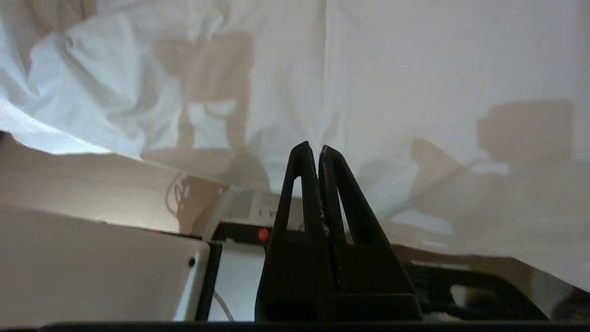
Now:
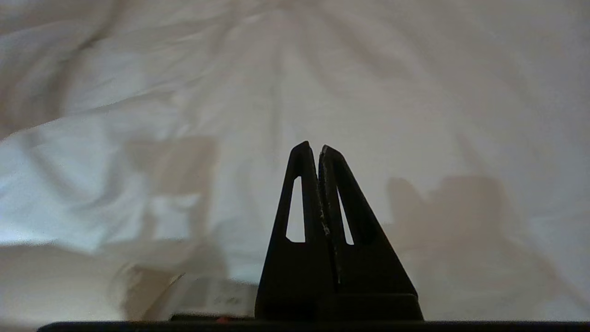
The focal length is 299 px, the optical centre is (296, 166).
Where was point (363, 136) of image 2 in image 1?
[437, 19]
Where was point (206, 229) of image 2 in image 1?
[244, 139]
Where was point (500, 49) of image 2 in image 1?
out of view
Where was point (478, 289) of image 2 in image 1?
[563, 215]
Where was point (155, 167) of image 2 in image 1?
[189, 70]
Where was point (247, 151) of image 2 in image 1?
[288, 48]
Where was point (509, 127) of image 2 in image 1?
out of view
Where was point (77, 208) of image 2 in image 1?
[116, 114]
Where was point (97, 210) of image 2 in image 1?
[135, 116]
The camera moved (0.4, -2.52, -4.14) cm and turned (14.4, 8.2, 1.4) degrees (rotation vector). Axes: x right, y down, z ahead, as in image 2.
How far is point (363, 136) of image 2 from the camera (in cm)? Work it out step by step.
In image 1: (437, 19)
Lens distortion: small
Corrected for the turn = (437, 19) rotated by (-14.4, -8.2, -1.4) degrees = (376, 106)
Disparity in y = 106 - 136 = -30 px
Pixels from centre = 106 - 166 = -60 px
Depth = (focal length * move down - pixels from centre * move ahead) / disparity = (299 * (-2.52) - (-60) * (-4.14)) / (-30) = (-753.48 - 248.4) / (-30) = -1001.88 / (-30) = 33.4 cm
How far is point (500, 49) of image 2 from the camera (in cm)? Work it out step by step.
In image 1: out of view, so can't triangulate
Estimated depth: about 32.1 cm
